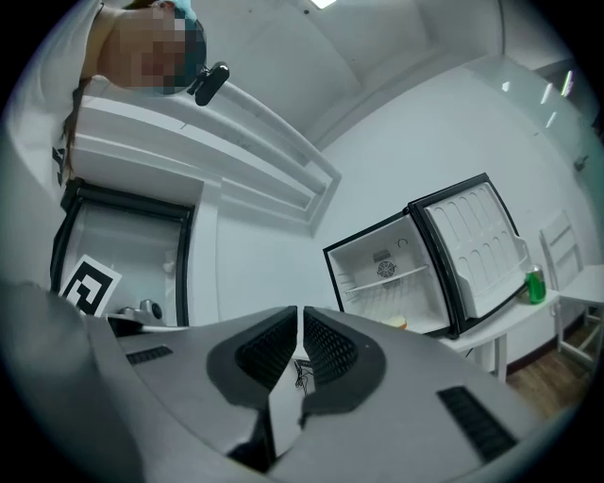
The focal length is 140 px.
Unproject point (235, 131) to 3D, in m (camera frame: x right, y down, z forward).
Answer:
(-0.405, -0.646, 0.690)

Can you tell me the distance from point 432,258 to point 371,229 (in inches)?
9.61

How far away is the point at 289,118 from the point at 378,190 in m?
1.449

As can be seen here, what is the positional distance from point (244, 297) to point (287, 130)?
105.6cm

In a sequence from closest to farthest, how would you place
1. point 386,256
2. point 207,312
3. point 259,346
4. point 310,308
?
1. point 259,346
2. point 310,308
3. point 207,312
4. point 386,256

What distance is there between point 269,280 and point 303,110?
1.964 m

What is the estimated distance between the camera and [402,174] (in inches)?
35.27

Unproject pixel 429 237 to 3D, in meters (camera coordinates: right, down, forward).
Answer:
(0.393, -0.004, 0.354)

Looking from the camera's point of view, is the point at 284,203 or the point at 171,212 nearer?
the point at 171,212

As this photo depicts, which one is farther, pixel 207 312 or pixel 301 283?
pixel 301 283

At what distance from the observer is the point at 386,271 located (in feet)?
2.080

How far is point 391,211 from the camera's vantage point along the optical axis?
36.62 inches

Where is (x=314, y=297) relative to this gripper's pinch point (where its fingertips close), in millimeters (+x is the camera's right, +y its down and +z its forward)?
(102, 416, 970)

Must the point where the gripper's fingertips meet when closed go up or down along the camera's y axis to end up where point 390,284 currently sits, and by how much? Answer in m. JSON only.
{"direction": "down", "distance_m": 0.173}

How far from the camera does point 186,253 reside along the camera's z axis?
74.0 centimetres

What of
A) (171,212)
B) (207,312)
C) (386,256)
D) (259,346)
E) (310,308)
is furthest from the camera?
(171,212)

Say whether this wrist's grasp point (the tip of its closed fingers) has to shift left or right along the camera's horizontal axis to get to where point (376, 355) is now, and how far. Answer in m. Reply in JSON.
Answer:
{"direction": "right", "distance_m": 0.038}

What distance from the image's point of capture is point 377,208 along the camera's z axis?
1003mm

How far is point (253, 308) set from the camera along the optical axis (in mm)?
720

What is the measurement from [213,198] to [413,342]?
970mm

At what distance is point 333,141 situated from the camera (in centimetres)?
144.1

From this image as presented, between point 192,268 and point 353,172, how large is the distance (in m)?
1.391

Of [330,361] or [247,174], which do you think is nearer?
[330,361]

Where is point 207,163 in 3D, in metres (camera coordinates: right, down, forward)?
(-0.676, -0.531, 0.826)

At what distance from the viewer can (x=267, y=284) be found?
0.858 m

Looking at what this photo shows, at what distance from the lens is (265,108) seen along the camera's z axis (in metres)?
0.641

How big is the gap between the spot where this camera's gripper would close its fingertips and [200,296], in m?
0.619
